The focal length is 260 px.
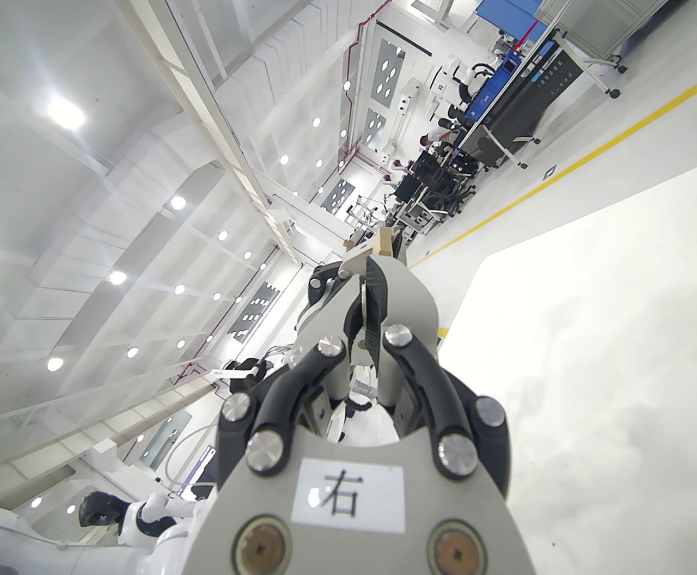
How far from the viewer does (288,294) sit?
6974 millimetres

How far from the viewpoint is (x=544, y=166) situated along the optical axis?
2.297 meters

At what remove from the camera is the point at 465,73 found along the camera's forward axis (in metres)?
3.398

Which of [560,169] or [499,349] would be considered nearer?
[499,349]

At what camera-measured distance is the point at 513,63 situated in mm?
2283

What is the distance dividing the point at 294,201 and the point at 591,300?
217.66 inches

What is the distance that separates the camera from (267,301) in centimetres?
692.7

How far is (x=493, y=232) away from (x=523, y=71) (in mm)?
1413

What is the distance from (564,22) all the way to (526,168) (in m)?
1.267

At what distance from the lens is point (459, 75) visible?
11.411 ft

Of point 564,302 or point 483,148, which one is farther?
point 483,148

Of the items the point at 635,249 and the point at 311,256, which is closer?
the point at 635,249

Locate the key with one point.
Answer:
(363, 301)

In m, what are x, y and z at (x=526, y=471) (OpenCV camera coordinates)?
(0.182, 0.210, 0.247)

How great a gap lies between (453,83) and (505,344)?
14.557 ft

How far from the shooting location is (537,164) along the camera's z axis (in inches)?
97.41

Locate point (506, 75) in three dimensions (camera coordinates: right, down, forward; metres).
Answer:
(1.448, -1.783, 2.306)

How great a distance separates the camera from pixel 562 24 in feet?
6.634
